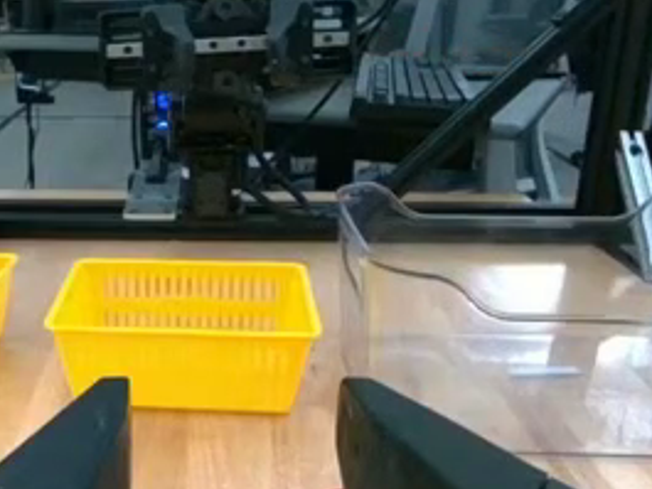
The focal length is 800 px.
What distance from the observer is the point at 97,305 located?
51.3 centimetres

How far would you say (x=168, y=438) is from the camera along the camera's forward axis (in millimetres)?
422

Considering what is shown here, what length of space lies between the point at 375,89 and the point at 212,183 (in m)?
0.312

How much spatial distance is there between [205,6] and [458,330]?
0.979ft

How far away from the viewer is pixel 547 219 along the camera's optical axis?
758mm

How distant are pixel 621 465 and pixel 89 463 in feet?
1.342

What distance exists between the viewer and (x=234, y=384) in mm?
444

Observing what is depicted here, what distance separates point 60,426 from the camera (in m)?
0.084

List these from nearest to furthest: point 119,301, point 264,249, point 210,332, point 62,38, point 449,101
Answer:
point 210,332 < point 119,301 < point 264,249 < point 449,101 < point 62,38

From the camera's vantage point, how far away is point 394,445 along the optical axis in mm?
89

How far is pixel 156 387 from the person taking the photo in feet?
1.444

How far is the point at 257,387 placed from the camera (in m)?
0.446

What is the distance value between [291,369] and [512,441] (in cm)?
12.1

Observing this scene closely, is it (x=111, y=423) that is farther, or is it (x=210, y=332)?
(x=210, y=332)

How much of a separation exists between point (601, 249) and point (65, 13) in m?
0.820

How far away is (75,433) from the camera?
0.082 meters

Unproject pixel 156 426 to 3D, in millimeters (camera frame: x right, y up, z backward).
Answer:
(-95, -102, -434)

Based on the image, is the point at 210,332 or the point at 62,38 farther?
the point at 62,38

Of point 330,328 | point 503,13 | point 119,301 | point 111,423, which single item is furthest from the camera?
point 503,13

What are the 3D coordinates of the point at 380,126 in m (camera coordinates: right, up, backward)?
(0.058, 0.139, -0.976)

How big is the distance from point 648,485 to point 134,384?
26.4cm

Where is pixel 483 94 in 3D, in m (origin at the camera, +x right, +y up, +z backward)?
(0.133, 0.132, -0.752)

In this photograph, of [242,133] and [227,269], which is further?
[242,133]
